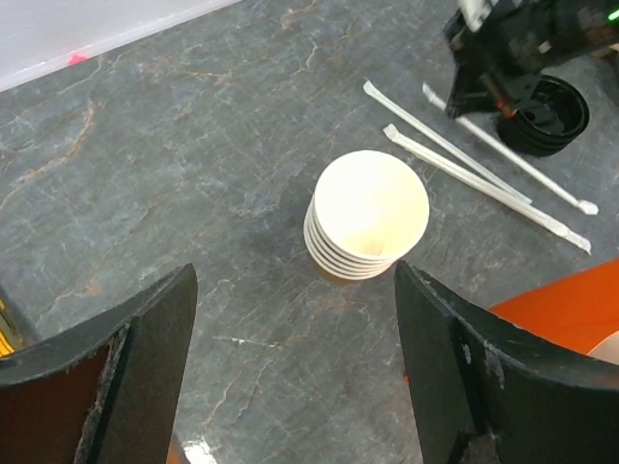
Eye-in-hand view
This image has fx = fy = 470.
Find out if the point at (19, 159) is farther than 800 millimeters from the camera no
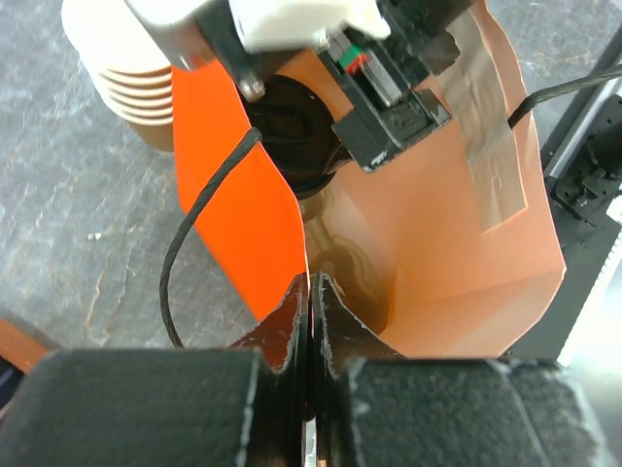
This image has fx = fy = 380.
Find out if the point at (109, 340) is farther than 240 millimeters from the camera yes
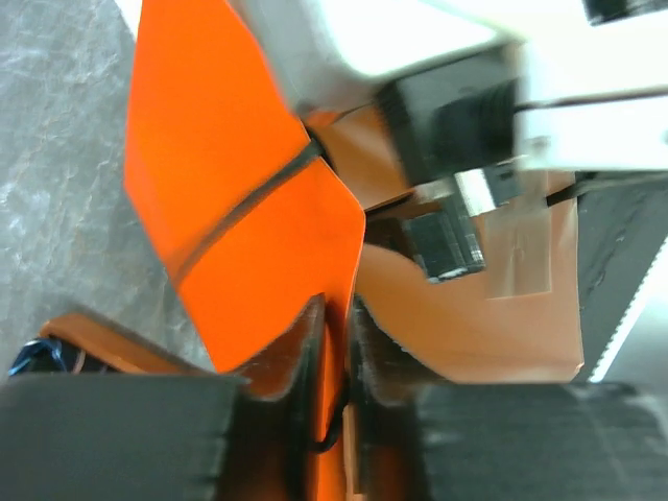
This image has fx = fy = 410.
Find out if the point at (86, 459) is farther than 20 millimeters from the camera yes
